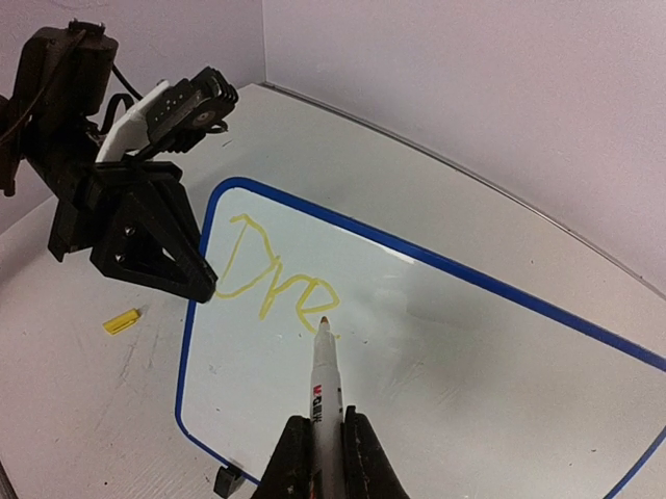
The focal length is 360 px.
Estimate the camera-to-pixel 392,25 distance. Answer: Roughly 49 cm
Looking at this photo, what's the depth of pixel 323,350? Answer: Roughly 13 cm
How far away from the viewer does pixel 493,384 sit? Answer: Roughly 16 cm
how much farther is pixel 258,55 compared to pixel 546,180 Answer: Roughly 23 cm
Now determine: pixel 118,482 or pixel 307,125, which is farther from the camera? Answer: Pixel 307,125
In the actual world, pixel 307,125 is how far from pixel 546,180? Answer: Roughly 41 cm
